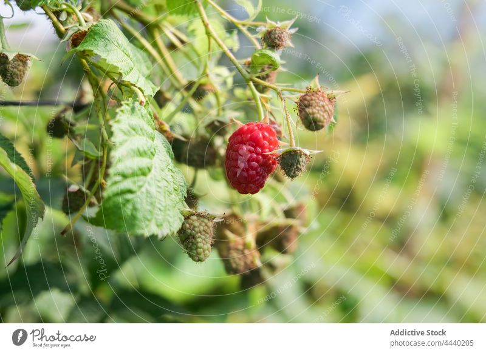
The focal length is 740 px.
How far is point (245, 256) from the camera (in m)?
0.329
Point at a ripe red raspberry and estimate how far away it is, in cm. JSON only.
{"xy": [251, 156], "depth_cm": 26.2}
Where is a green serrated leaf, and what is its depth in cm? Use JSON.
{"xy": [141, 178], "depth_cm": 23.1}
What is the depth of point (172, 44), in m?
0.351
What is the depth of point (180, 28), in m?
0.350
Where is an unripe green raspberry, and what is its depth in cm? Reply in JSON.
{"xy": [197, 235], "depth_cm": 26.0}
